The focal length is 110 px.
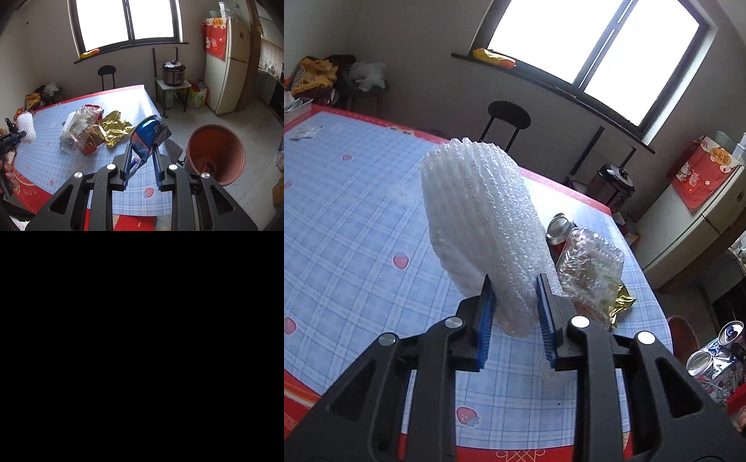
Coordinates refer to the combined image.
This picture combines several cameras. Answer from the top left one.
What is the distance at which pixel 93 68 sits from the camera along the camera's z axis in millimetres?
1229

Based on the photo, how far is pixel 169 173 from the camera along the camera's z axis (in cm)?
7.2

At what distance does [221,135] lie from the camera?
1.230 feet

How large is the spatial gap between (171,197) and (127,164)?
0.187 m

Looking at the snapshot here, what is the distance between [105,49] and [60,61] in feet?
2.159

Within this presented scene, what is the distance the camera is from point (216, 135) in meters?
0.387

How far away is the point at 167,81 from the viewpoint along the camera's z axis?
1.208 m

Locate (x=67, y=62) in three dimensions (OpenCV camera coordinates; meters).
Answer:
(-0.990, -0.751, 1.069)

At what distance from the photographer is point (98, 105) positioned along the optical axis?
1.839 ft

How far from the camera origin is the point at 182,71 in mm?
1081

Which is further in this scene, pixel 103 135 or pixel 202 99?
pixel 202 99

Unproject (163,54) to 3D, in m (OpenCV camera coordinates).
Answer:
(0.298, -0.858, 1.268)

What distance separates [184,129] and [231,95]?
87.8cm

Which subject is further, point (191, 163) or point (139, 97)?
point (139, 97)

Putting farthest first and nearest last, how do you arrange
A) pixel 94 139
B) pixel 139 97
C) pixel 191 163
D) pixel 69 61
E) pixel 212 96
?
pixel 212 96 → pixel 69 61 → pixel 139 97 → pixel 94 139 → pixel 191 163

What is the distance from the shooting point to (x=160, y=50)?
1233 mm

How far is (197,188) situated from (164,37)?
172.8 centimetres
